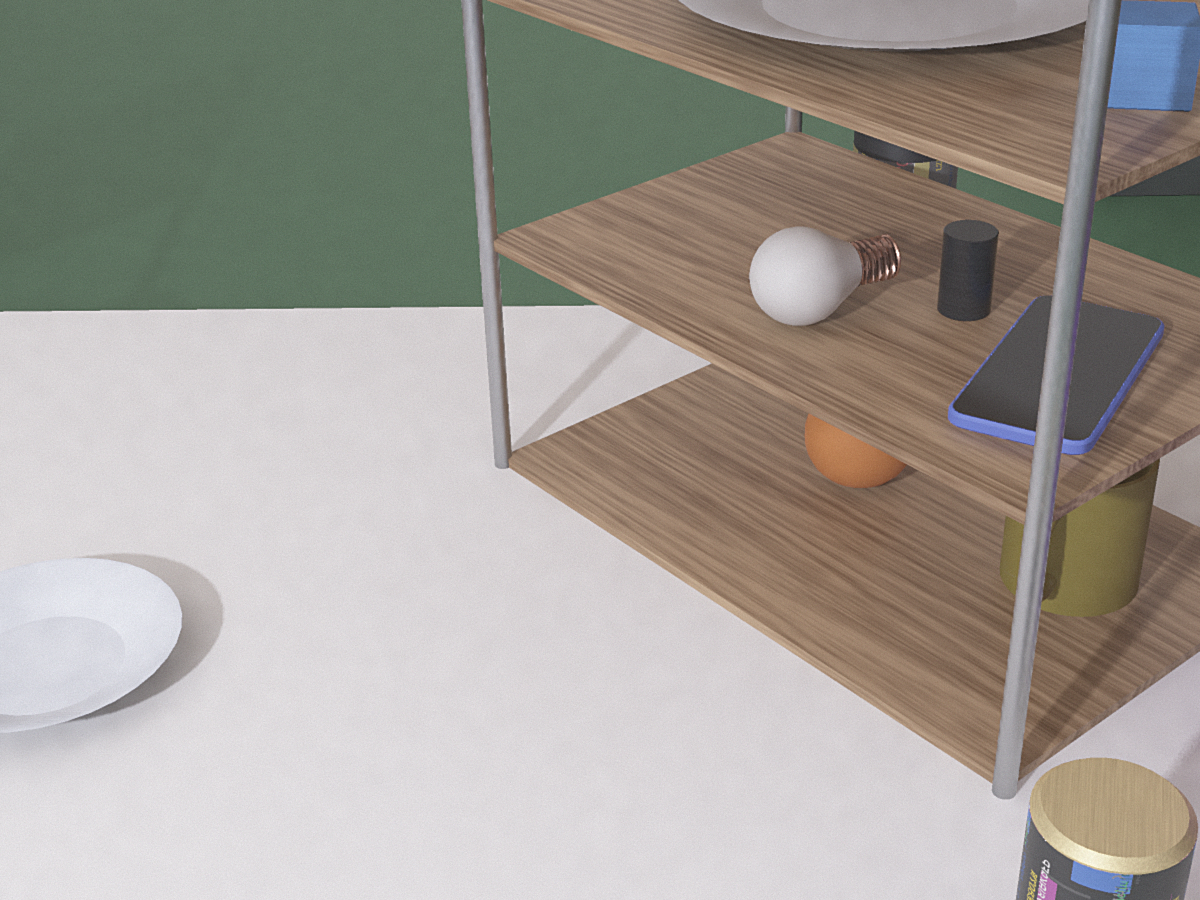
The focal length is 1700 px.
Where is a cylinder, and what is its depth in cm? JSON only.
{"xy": [967, 270], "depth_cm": 93.4}
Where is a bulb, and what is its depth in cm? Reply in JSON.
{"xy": [816, 272], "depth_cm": 91.7}
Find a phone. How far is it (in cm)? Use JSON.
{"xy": [1094, 380], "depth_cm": 87.3}
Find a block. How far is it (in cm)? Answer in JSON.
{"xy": [1156, 56], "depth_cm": 76.2}
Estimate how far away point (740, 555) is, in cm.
104.2
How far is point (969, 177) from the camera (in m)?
3.75
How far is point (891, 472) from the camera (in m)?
1.08
